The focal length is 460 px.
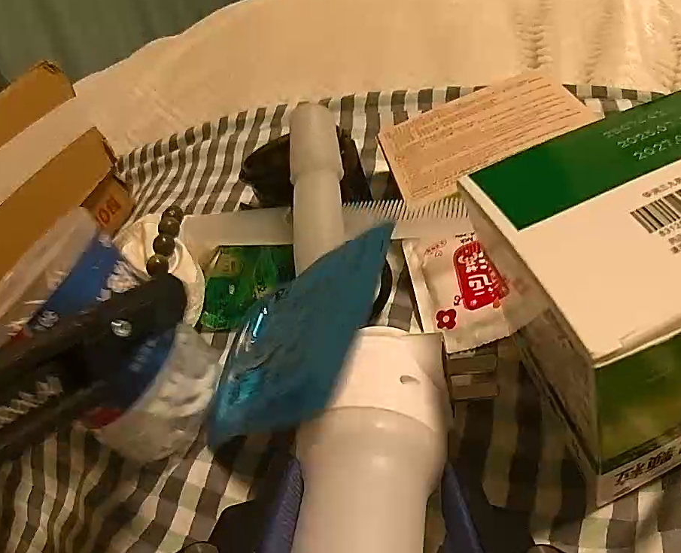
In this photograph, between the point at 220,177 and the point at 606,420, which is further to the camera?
the point at 220,177

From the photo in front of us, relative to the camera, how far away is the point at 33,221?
9.87 inches

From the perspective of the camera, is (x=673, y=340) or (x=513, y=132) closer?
(x=673, y=340)

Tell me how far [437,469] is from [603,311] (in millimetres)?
64

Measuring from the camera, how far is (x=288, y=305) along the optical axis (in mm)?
156

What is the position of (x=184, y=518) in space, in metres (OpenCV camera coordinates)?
(-0.059, 0.086, 0.147)

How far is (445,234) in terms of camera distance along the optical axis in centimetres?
19.7

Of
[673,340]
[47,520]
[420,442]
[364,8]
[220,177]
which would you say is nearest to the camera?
[673,340]

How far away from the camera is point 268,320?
161 millimetres

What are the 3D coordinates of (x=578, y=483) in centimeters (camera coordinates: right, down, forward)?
(7.4, 6.2, 12.0)

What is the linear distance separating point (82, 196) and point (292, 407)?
259mm

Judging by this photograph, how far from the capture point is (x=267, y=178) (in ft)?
0.756

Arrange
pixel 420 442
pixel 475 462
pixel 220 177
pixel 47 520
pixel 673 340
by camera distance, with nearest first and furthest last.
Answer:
pixel 673 340 → pixel 420 442 → pixel 475 462 → pixel 47 520 → pixel 220 177

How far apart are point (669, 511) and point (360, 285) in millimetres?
114

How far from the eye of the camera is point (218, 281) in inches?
8.74

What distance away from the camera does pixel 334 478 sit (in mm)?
104

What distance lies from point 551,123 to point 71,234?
0.661 feet

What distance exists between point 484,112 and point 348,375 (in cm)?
16.3

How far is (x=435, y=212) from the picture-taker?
0.650 feet

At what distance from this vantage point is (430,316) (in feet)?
0.610

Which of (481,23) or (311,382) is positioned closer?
(311,382)

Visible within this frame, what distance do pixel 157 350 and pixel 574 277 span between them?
12.9cm

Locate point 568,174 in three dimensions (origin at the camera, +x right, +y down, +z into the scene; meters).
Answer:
(0.054, -0.027, 0.102)
